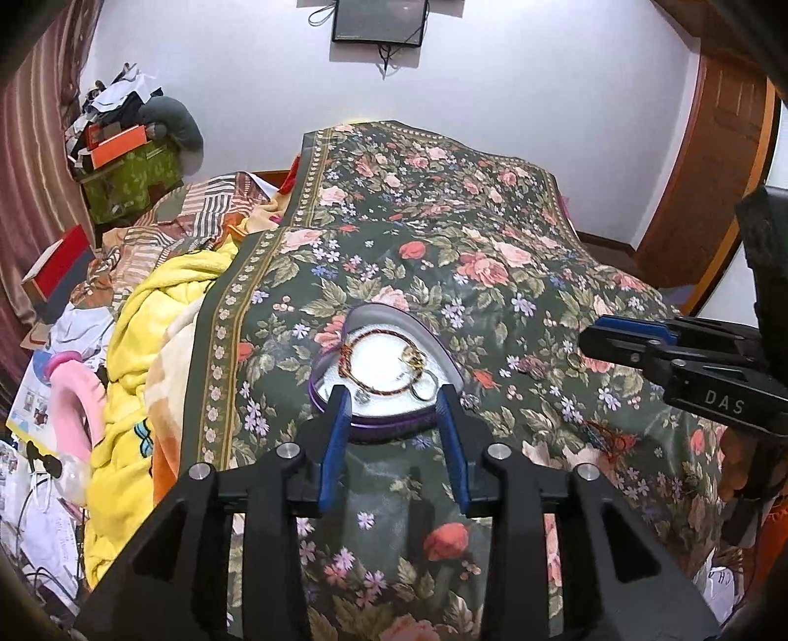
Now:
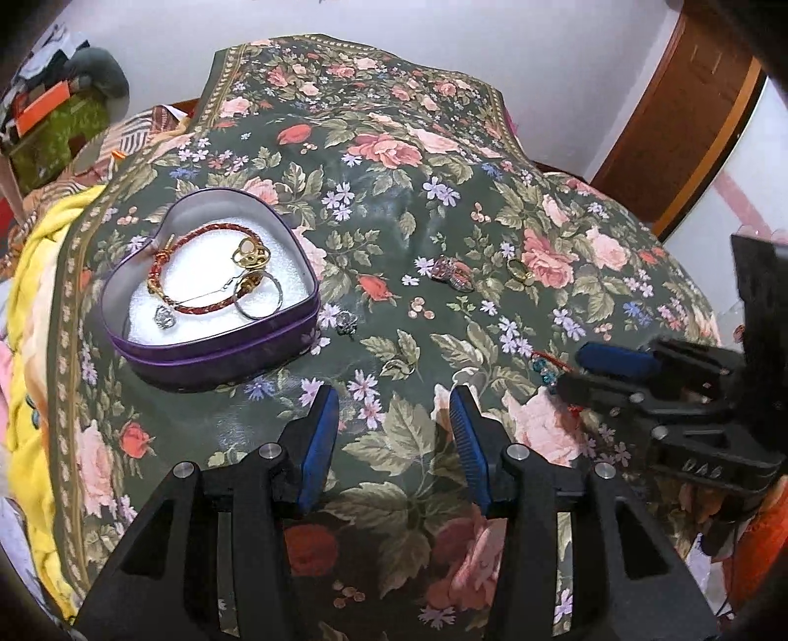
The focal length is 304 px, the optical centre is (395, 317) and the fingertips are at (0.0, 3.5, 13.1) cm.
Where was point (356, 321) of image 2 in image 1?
[477, 401]
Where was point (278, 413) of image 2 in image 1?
[434, 457]
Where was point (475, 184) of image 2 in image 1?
[546, 295]
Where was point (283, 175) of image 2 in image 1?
[410, 287]
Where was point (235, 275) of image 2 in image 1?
[405, 370]
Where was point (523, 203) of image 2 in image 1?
[579, 306]
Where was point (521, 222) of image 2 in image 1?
[577, 323]
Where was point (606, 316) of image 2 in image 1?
[636, 391]
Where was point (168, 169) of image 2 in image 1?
[308, 266]
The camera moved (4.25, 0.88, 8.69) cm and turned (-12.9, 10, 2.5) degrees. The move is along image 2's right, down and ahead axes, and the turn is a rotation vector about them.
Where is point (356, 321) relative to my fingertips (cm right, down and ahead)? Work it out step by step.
In image 1: (477, 401)
Lens distortion: too large to triangulate
Depth by eye ~ 15.0 cm
Right of the camera = (x - centre x) * depth / focal length = (356 - 395) * 15.0 / 304 = -1.9 cm
Down from the camera = (y - centre y) * depth / focal length = (321 - 317) * 15.0 / 304 = 0.2 cm
Offset = (right, down, depth) - fingertips = (-1.9, 0.2, 15.0) - (0.0, 3.5, 13.1) = (-1.9, -3.3, 1.9) cm
Between the fingers? no
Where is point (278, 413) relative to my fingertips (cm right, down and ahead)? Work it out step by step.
In image 1: (434, 457)
Lens distortion: too large to triangulate
Depth by eye ~ 11.3 cm
Right of the camera ~ -4.8 cm
Down from the camera ~ 3.9 cm
Offset = (right, down, depth) - fingertips = (-4.8, 3.9, 11.3) - (0.0, 3.5, 13.1) = (-4.8, 0.4, -1.8) cm
Between the fingers? maybe
